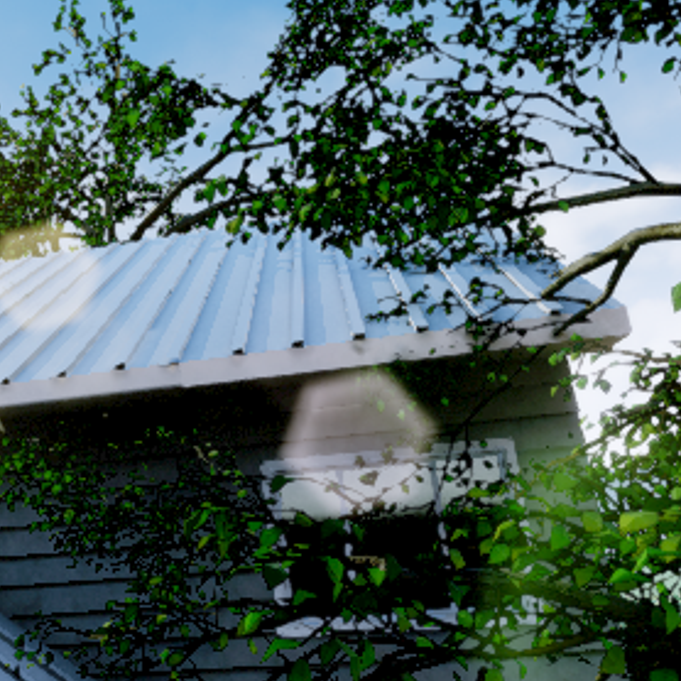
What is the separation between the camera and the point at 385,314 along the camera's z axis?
21.3ft

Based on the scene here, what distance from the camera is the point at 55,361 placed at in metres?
6.55

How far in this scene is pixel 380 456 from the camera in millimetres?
6562

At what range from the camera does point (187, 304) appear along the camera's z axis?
7883mm

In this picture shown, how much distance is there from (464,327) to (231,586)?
2767mm

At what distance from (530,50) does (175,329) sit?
3.92 meters

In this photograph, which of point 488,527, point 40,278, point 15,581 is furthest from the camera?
point 40,278

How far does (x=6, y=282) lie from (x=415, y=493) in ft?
21.7

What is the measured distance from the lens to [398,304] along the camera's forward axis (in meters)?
6.95

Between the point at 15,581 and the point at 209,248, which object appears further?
the point at 209,248

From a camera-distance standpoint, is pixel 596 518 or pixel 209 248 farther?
pixel 209 248

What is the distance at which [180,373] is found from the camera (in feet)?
20.0

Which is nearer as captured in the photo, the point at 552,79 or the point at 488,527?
the point at 488,527

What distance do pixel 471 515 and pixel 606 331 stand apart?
197cm

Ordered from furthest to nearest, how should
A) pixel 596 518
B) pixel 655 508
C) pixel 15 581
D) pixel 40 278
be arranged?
pixel 40 278 > pixel 15 581 > pixel 596 518 > pixel 655 508

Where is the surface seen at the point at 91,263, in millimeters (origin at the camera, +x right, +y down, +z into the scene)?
(-3555, -1105, 10674)

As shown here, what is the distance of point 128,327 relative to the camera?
735cm

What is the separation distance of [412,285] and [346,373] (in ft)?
4.88

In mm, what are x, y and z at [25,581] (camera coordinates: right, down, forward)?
(-2714, 2083, 6335)

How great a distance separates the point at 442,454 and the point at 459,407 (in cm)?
40

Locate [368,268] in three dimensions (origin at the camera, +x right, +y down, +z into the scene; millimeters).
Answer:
(221, -753, 8388)

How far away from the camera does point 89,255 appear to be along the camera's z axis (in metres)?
11.6

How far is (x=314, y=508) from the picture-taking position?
653 cm
